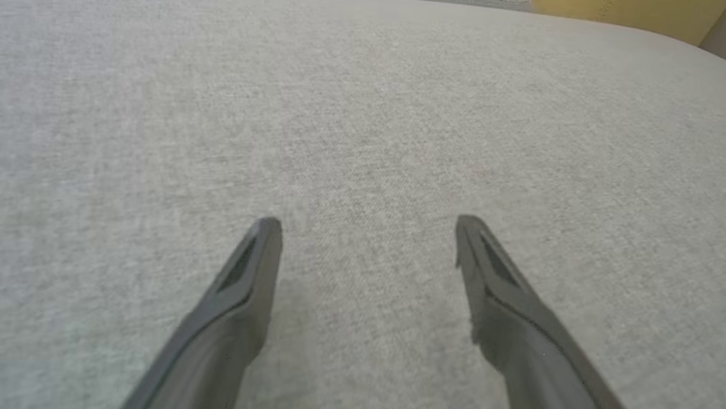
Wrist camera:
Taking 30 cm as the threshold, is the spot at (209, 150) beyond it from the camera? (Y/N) N
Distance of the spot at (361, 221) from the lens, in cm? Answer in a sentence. In this image, the depth of the spot at (361, 221) is roughly 12.8 cm.
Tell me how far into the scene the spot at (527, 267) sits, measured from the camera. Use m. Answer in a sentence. Relative to the camera, the spot at (527, 267) sits at a depth of 0.131 m.
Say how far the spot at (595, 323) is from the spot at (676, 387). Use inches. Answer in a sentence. The spot at (595, 323) and the spot at (676, 387) are 1.0 in apart.
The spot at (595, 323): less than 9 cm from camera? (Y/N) N
